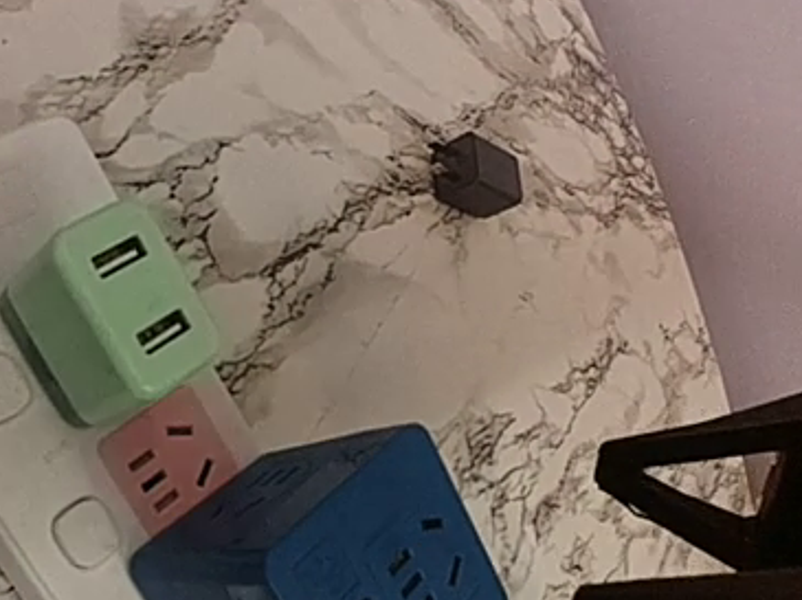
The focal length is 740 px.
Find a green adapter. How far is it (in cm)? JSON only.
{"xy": [106, 315], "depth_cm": 14.3}
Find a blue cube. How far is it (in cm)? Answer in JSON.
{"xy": [330, 596], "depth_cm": 14.5}
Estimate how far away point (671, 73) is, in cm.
52.3
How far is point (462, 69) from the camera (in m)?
0.380
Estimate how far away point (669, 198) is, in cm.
56.1
